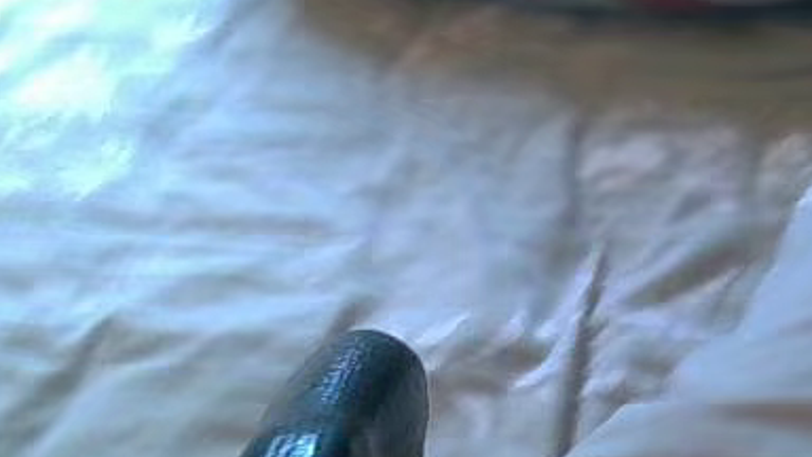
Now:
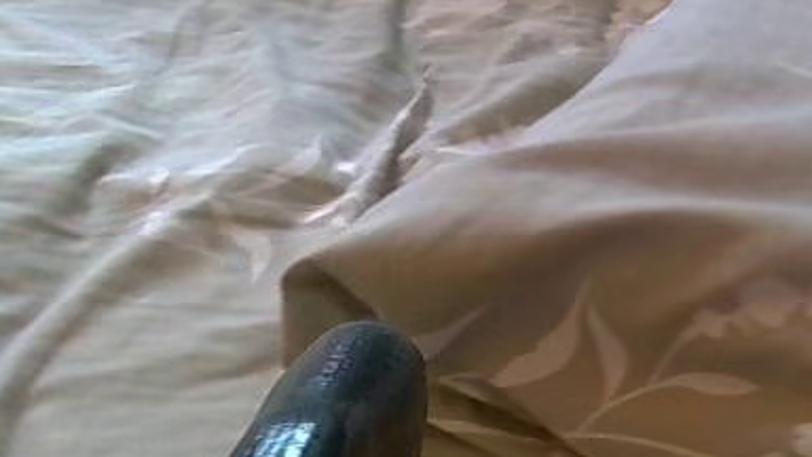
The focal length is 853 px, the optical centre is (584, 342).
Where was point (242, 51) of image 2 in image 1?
[444, 206]
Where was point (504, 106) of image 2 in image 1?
[675, 273]
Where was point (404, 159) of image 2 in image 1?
[593, 325]
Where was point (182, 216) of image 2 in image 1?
hidden
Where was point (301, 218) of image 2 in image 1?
[509, 386]
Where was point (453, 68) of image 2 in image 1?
[625, 225]
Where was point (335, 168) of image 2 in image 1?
[534, 336]
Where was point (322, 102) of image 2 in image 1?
[519, 264]
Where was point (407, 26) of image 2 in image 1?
[580, 177]
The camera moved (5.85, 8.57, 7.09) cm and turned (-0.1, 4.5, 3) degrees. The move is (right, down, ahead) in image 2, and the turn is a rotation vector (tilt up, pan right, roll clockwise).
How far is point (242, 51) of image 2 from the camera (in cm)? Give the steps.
Match in image 1: (444, 206)
Lens distortion: small
Without the rotation = (444, 206) rotated by (0.1, -4.5, -3) degrees = (367, 212)
Parallax in y = 212 − 51 = 161 px
Pixels from centre = 212 − 342 = -130 px
Depth = (focal length × move down − pixels from centre × move ahead) ÷ parallax = (853 × 8.57 − (-130) × 7.09) ÷ 161 = (7310.21 − (-921.7)) ÷ 161 = 8231.91 ÷ 161 = 51.1 cm
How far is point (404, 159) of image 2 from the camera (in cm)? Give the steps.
Match in image 1: (593, 325)
Lens distortion: small
Without the rotation = (593, 325) rotated by (0.1, -4.5, -3) degrees = (525, 325)
Parallax in y = 325 − 159 = 166 px
Pixels from centre = 325 − 342 = -17 px
Depth = (focal length × move down − pixels from centre × move ahead) ÷ parallax = (853 × 8.57 − (-17) × 7.09) ÷ 166 = (7310.21 − (-120.53)) ÷ 166 = 7430.74 ÷ 166 = 44.8 cm
